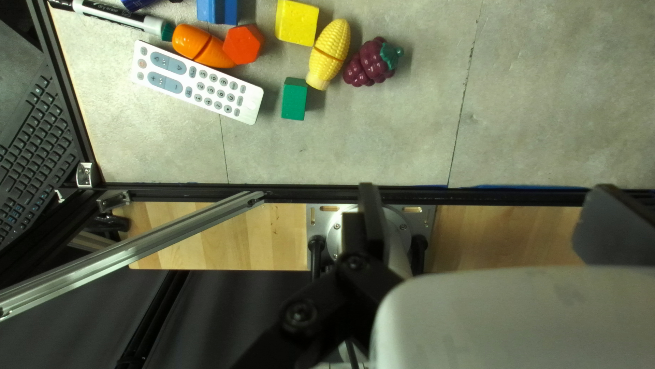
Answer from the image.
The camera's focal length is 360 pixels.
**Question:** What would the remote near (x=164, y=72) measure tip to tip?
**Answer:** 0.149 m

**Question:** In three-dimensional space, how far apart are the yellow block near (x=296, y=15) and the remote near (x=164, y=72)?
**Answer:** 0.165 m

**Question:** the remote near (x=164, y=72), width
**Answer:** 0.047 m

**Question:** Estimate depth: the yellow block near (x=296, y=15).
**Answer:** 0.382 m

